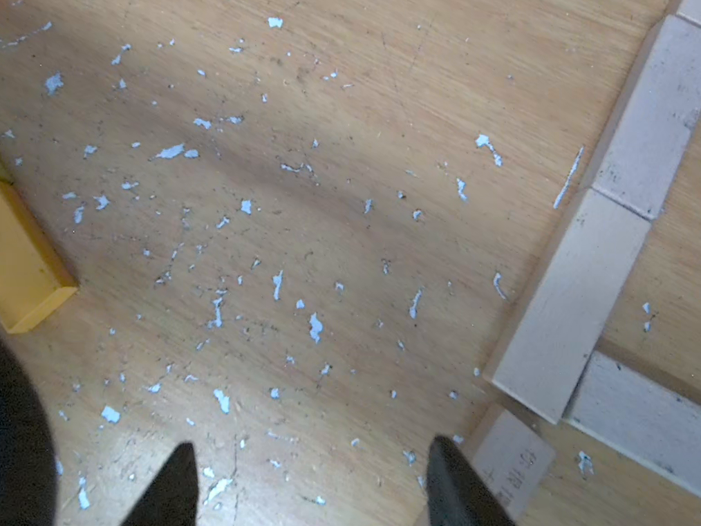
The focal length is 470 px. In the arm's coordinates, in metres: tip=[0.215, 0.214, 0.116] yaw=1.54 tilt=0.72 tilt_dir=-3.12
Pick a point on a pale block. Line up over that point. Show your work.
Pale block: at (502, 464)
Spot straight below the gripper: (311, 395)
Error right in the picture ≈ 0.074 m
Error up in the picture ≈ -0.021 m
Picture right, in the arm's axes = (cos(yaw), sin(yaw)) = (cos(1.54), sin(1.54)) = (0.031, 1.000)
Picture up, in the arm's axes = (-sin(yaw), cos(yaw)) = (-1.000, 0.031)
Move = error right × picture right + error up × picture up = 0.074 × (0.031, 1.000) + (-0.021) × (-1.000, 0.031) = (0.023, 0.073) m
Goal = tip + move = (0.215, 0.214) + (0.023, 0.073) = (0.238, 0.287) m
Distance to move = √(0.023² + 0.073²) = 0.077 m
Lined up before moving (within 0.02 m)? 0.077 ≥ 0.02, so no
